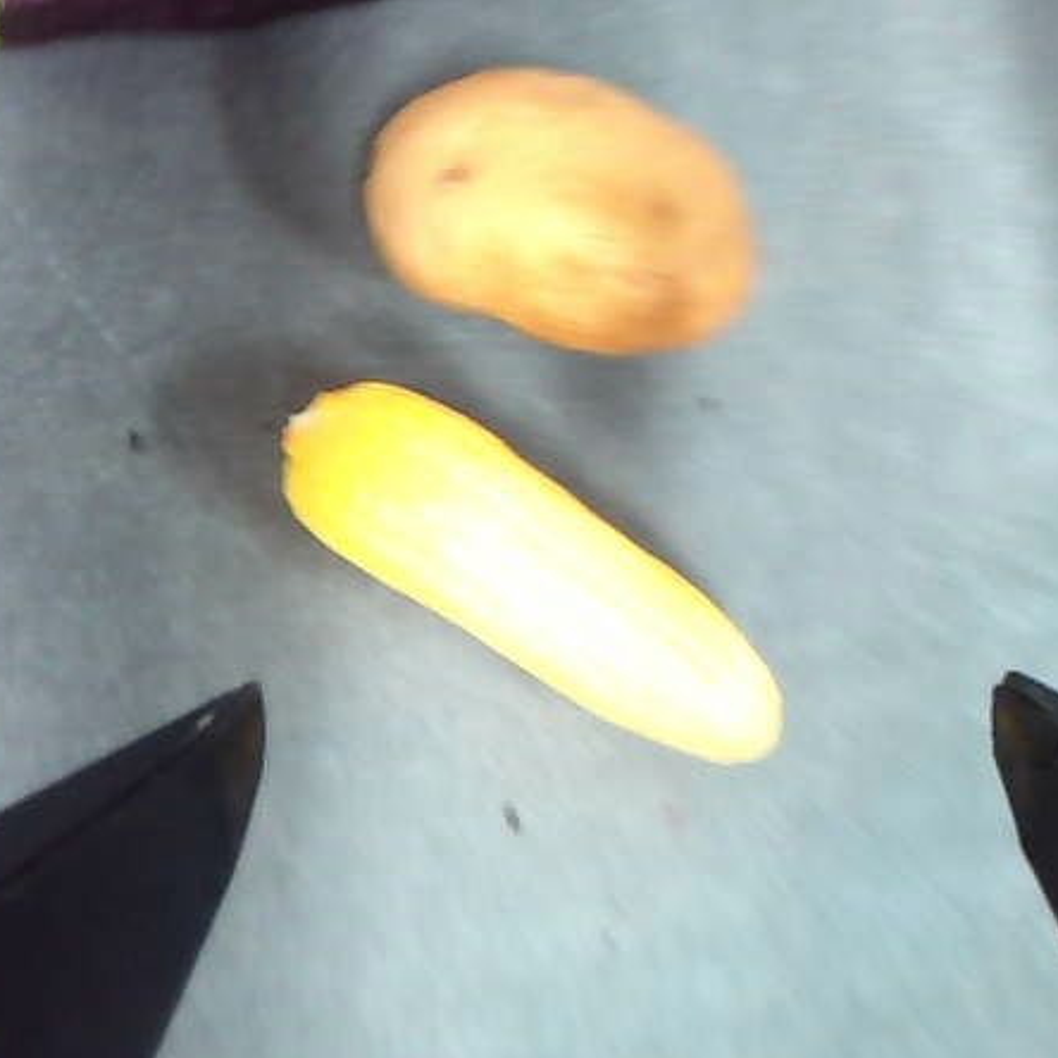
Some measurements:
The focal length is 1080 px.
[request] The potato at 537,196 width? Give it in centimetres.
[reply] approx. 6.0 cm
